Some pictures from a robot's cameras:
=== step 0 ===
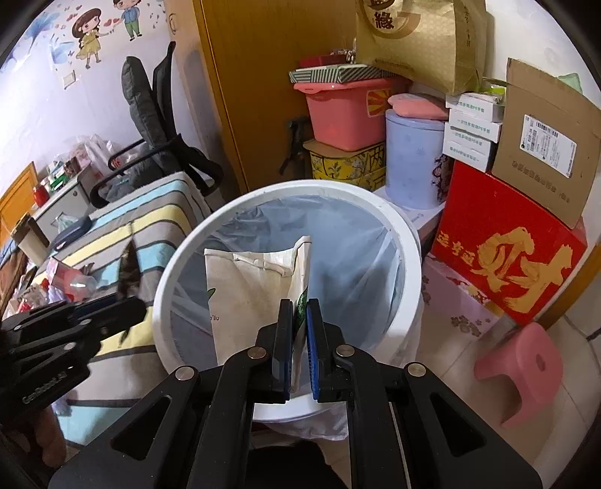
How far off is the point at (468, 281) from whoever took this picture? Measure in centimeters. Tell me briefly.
It's about 51.9cm away.
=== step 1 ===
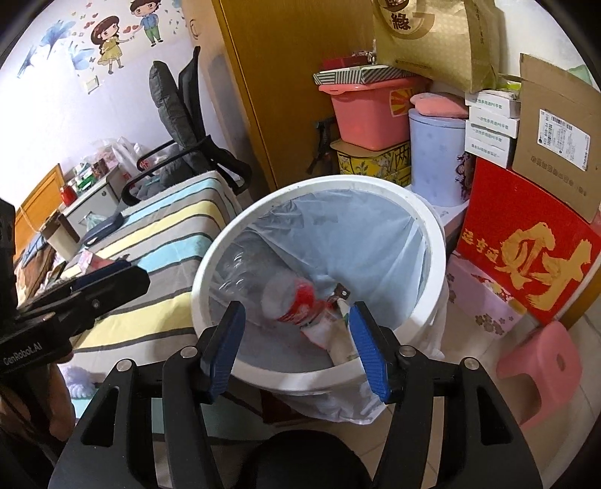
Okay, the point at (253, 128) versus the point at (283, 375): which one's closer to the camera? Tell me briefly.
That's the point at (283, 375).
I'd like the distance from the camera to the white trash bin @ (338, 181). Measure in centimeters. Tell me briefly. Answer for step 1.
About 26.6cm.
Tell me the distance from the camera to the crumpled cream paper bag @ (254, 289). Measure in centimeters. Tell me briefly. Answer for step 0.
Around 13.0cm.
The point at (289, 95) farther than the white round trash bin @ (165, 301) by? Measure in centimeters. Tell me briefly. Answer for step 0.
Roughly 39.4cm.
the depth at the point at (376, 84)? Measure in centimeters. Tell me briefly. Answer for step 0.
46.4cm or so.
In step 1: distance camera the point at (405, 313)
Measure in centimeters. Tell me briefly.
It's 20.5cm away.
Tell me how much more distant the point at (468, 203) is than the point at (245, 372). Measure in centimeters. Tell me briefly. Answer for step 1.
Around 37.3cm, I think.
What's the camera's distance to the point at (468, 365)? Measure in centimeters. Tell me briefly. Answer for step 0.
49.0cm.
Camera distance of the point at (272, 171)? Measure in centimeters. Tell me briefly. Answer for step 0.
Close to 72.9cm.
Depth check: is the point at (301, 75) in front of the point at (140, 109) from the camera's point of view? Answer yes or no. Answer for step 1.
yes
